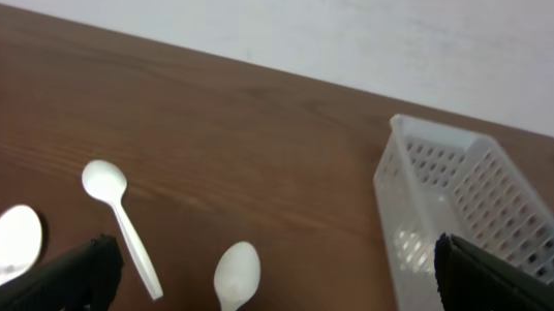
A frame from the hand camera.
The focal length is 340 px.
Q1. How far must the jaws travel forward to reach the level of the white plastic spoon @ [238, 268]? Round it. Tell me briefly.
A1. 0.14 metres more.

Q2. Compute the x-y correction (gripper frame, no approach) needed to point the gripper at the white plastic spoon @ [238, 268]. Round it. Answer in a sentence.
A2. It needs 0.03 metres to the left and 0.16 metres down.

